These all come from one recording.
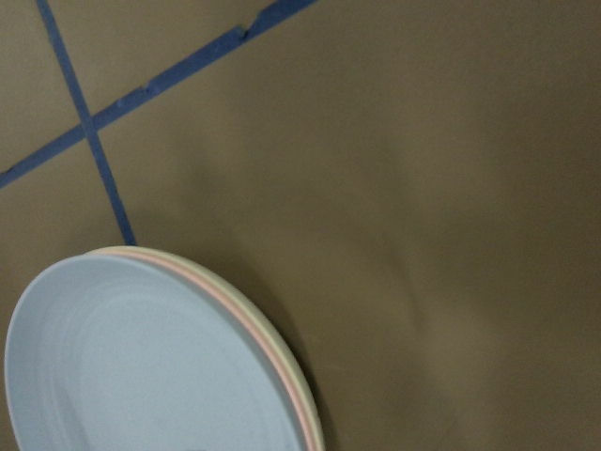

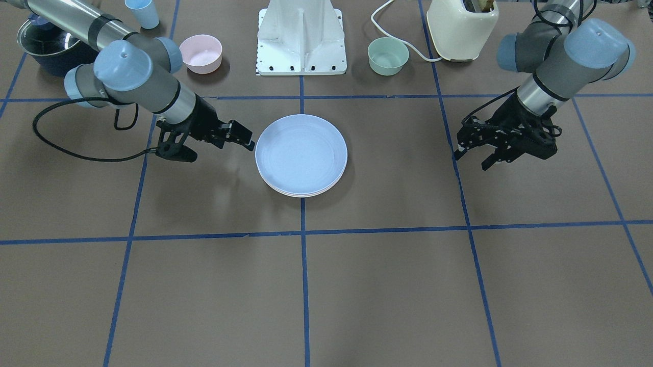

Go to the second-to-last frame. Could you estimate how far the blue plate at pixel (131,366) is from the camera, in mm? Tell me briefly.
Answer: It's 287 mm away.
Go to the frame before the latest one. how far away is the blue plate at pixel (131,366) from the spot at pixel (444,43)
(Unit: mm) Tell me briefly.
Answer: 264 mm
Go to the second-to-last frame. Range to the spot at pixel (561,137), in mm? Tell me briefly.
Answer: 177 mm, roughly.
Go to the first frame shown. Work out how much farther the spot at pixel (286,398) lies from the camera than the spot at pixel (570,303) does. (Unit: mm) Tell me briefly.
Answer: Around 32 mm deeper.
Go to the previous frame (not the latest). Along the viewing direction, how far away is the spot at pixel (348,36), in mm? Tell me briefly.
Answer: It's 204 mm away.
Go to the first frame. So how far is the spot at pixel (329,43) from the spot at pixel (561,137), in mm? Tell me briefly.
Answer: Roughly 111 mm.
